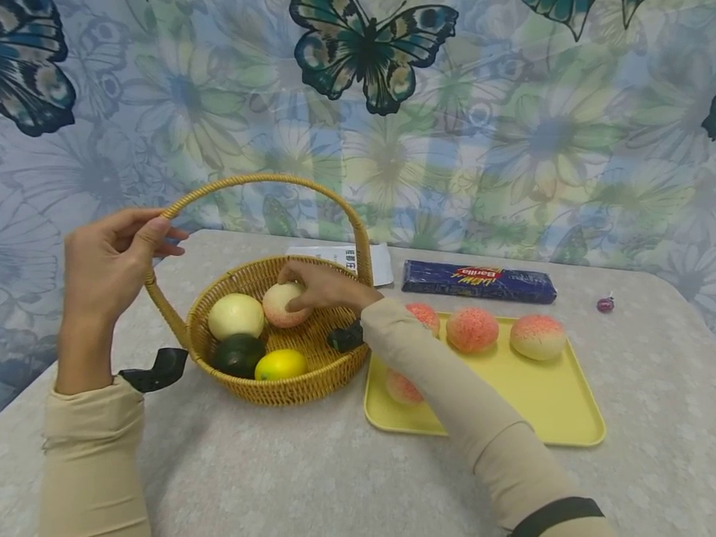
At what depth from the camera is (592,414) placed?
0.425 m

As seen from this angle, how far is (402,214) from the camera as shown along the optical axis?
2.338ft

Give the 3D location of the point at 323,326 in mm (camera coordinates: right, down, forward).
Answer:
(-53, 100, 566)

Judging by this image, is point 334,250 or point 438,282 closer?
point 438,282

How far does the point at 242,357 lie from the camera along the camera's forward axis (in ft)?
1.420

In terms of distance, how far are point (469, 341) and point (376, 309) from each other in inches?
7.59

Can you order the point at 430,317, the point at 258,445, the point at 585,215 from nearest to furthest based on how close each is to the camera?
the point at 258,445 → the point at 430,317 → the point at 585,215

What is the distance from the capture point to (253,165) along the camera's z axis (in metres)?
0.660

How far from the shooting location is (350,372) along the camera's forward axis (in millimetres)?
478

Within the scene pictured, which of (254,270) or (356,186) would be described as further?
(356,186)

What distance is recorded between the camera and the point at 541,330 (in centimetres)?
48.1

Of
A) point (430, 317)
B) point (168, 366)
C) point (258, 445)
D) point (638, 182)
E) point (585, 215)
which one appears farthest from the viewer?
point (585, 215)

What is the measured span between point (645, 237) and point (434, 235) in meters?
0.399

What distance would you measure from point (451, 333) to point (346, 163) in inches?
14.91

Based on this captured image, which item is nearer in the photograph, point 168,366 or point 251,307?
point 168,366

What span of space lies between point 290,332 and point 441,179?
389 mm

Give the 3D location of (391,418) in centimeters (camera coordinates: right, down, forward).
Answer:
(4.2, 20.7, 44.5)

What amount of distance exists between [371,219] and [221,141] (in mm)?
305

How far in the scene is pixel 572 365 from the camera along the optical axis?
494 millimetres

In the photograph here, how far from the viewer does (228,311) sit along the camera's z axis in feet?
1.642

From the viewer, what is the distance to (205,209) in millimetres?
790

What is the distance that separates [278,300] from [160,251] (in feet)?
0.582

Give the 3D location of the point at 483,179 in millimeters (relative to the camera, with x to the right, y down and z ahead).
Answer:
(221, -176, 611)
